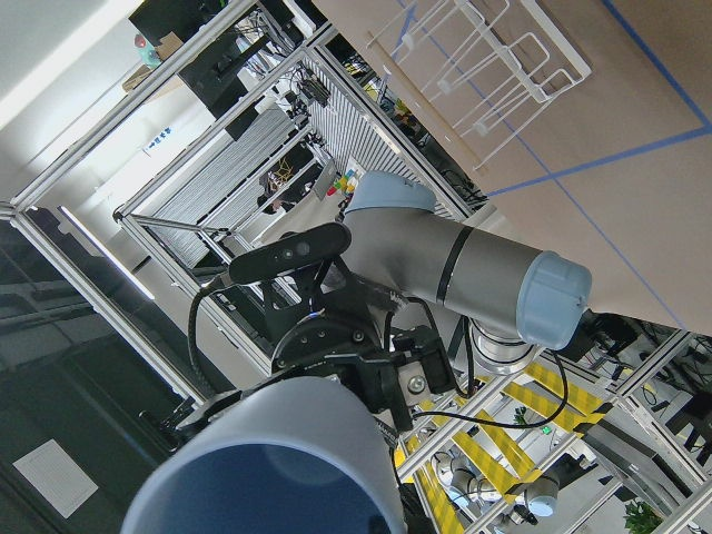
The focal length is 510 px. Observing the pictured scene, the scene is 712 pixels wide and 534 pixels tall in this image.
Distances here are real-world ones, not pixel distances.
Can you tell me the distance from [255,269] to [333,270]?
61 mm

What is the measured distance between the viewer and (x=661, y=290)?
35.85 inches

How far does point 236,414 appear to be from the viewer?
0.502 ft

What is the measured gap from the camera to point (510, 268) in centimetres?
42.0

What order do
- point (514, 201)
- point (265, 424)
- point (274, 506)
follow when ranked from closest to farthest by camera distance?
1. point (265, 424)
2. point (274, 506)
3. point (514, 201)

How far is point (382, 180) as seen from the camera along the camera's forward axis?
478mm

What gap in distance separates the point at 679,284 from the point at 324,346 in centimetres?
75.1

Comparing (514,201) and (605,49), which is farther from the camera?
(514,201)

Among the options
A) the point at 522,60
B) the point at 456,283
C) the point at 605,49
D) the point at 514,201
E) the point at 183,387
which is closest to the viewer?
the point at 456,283

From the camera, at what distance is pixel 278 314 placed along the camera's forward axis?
38.5 cm

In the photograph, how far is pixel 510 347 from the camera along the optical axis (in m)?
0.623

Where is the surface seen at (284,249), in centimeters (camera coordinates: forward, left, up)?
(35.5, 5.0, 1.1)

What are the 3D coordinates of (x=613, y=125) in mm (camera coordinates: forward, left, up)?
(682, -343, 186)

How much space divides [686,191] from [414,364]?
1.855 ft

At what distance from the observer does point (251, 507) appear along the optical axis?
19.2cm

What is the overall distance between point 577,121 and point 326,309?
0.559 meters

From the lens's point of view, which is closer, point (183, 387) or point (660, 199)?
point (660, 199)

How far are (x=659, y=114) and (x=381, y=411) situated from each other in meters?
0.529

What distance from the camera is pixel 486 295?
426 millimetres

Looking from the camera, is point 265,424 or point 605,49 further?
point 605,49

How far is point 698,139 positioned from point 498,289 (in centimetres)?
35.4

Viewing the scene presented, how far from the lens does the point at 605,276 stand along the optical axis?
106.0cm

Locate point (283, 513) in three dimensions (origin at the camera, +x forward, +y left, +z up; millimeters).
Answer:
(200, 29, -97)
